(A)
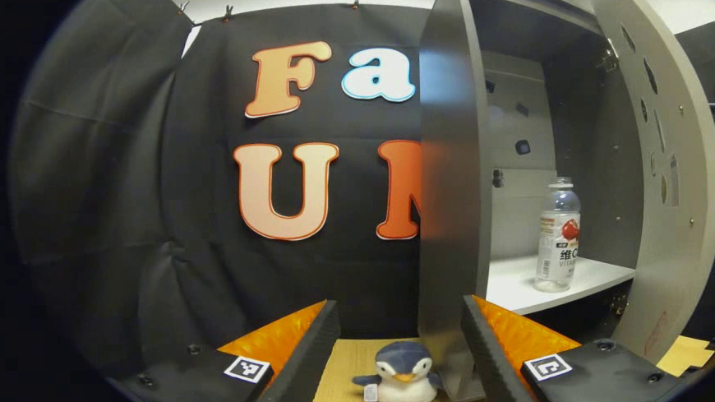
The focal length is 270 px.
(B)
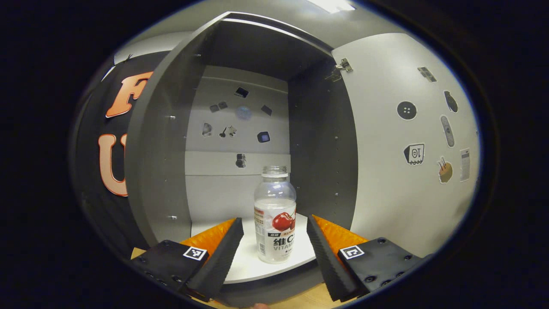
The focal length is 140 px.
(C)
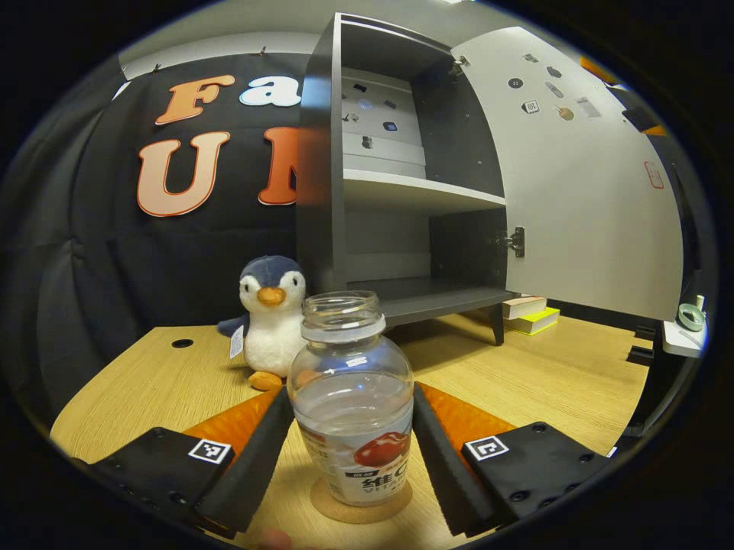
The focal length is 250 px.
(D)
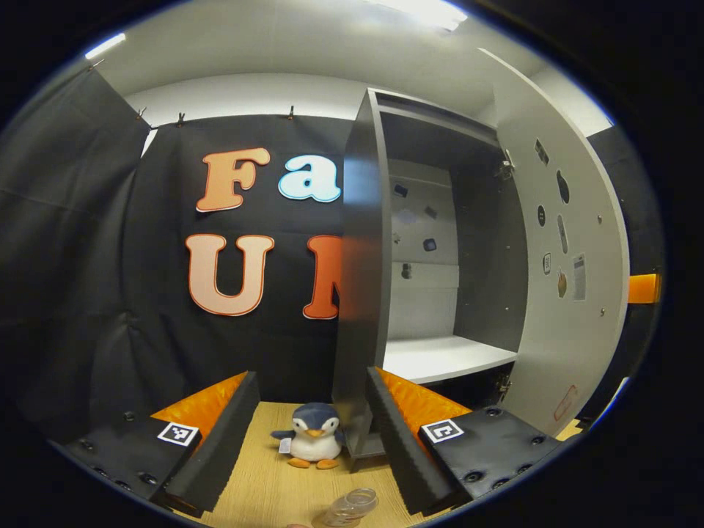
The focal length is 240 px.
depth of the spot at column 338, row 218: 79.5 centimetres.
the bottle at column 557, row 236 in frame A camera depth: 29.4 centimetres.
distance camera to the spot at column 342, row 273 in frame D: 61.7 centimetres.
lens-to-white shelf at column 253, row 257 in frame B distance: 19.0 centimetres.
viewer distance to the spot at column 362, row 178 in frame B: 24.1 centimetres.
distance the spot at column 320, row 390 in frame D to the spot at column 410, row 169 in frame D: 88.4 centimetres.
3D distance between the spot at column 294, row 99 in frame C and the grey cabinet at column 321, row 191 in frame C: 66.0 centimetres.
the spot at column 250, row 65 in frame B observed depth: 40.6 centimetres.
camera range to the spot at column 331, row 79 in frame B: 31.8 centimetres.
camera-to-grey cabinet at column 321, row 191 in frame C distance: 30.9 centimetres.
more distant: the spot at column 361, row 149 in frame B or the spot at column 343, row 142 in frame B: The spot at column 343, row 142 in frame B.
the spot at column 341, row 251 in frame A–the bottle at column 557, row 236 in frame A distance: 52.9 centimetres.
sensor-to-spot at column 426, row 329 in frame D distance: 63.7 centimetres.
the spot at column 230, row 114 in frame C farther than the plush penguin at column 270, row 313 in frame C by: 19.5 centimetres.
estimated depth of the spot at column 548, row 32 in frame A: 34.9 centimetres.
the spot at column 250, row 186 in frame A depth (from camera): 72.2 centimetres.
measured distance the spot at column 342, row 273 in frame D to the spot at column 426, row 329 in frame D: 30.8 centimetres.
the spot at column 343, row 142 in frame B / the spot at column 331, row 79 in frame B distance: 22.1 centimetres.
